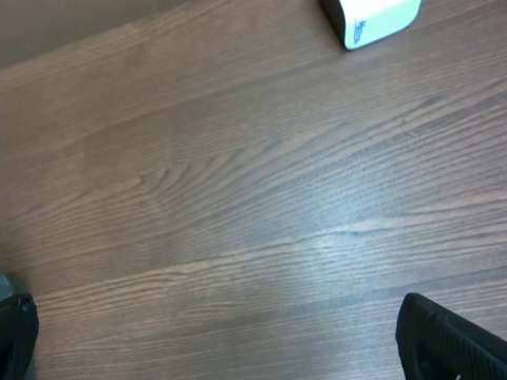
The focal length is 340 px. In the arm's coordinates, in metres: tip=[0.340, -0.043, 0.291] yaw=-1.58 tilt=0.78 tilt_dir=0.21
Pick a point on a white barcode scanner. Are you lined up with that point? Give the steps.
White barcode scanner: at (365, 20)
Spot straight below the gripper: (268, 301)
Gap right in the image ~ 0.126 m
Gap up in the image ~ 0.308 m
Image right, in the arm's axes = (cos(yaw), sin(yaw)) = (cos(-1.58), sin(-1.58)) = (-0.009, -1.000)
Image up, in the arm's axes = (-sin(yaw), cos(yaw)) = (1.000, -0.009)
Move = gap right * image right + gap up * image up = 0.126 * (-0.009, -1.000) + 0.308 * (1.000, -0.009) = (0.307, -0.129) m
Target = tip + move = (0.340, -0.043) + (0.307, -0.129) = (0.647, -0.172) m
Distance to move = sqrt(0.307**2 + (-0.129)**2) = 0.333 m
Lined up (within 0.02 m)? 0.333 >= 0.02, so no
